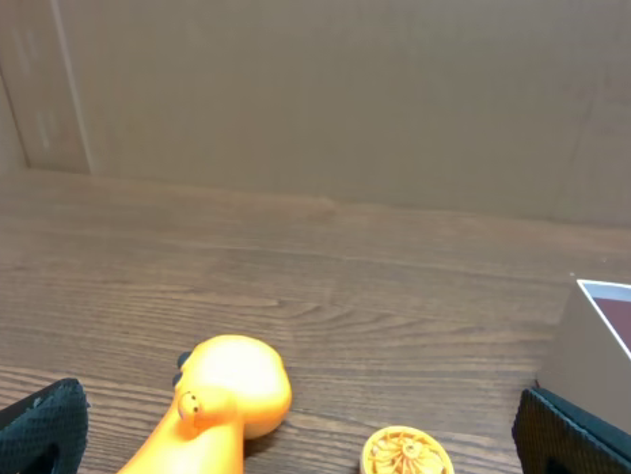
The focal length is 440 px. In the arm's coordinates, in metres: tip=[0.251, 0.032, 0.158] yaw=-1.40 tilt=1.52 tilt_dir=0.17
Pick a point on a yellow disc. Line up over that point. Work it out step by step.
Yellow disc: at (407, 457)
Spot straight below the gripper: below the picture
Error right in the picture: about 0.067 m
Error up in the picture: about 0.093 m
Picture right, in the arm's axes = (cos(yaw), sin(yaw)) = (cos(-1.40), sin(-1.40)) = (0.170, -0.985)
Picture up, in the arm's axes = (-sin(yaw), cos(yaw)) = (0.985, 0.170)
Move = error right * picture right + error up * picture up = 0.067 * (0.170, -0.985) + 0.093 * (0.985, 0.170) = (0.103, -0.050) m
Goal = tip + move = (0.251, 0.032) + (0.103, -0.050) = (0.354, -0.018) m
Distance to move = sqrt(0.103^2 + (-0.050)^2) = 0.114 m
Lined up to begin with (within 0.02 m)? 0.114 >= 0.02, so no
